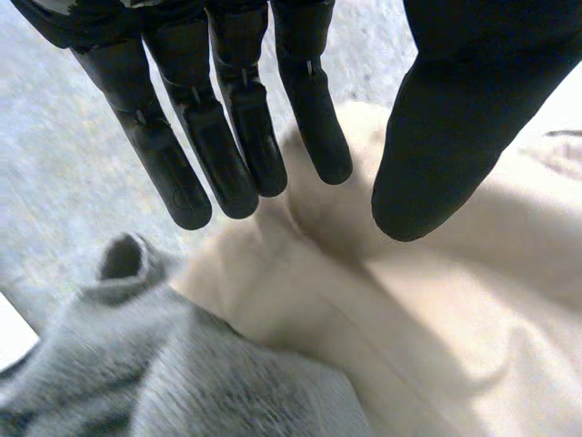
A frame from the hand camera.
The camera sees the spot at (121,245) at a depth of 23.3 centimeters.
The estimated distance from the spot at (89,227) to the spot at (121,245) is 40.7 centimeters.
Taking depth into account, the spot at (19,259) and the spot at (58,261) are 5.5 centimeters apart.
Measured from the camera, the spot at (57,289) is 58.3 centimeters away.
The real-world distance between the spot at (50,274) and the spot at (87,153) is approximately 20.7 centimeters.
